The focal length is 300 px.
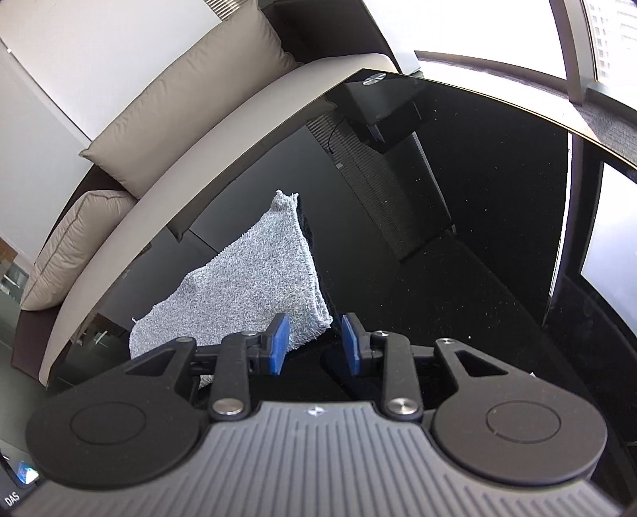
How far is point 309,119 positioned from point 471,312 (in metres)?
0.427

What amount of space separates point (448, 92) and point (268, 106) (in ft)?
2.334

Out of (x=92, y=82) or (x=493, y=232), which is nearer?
(x=493, y=232)

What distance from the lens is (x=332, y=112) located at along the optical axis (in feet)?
1.456

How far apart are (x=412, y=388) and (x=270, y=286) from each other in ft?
0.500

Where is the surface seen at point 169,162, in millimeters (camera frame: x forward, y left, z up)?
(1179, 666, 412)

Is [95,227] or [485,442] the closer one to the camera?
[485,442]

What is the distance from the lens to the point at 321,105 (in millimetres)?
490

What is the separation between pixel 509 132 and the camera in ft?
0.743

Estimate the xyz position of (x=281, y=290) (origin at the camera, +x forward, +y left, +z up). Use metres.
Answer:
(0.200, 0.024, -0.026)

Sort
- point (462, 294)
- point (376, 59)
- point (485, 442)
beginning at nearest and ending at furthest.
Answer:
point (485, 442), point (462, 294), point (376, 59)

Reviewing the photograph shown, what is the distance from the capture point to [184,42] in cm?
121.5

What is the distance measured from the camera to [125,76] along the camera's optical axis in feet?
3.848

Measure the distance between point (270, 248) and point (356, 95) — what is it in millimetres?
351

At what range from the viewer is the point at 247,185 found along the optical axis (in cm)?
44.6

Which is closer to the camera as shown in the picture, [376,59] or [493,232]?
[493,232]

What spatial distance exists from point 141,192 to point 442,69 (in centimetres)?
164.7

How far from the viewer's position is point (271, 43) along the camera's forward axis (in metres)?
1.036

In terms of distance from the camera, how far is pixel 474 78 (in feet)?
3.333

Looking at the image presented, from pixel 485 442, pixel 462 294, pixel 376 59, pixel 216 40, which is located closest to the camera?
pixel 485 442

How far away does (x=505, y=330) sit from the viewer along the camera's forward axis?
0.149 meters

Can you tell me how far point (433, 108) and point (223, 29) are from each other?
3.667 ft

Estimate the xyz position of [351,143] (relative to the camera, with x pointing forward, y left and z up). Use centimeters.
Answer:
(35.6, -4.5, 13.8)
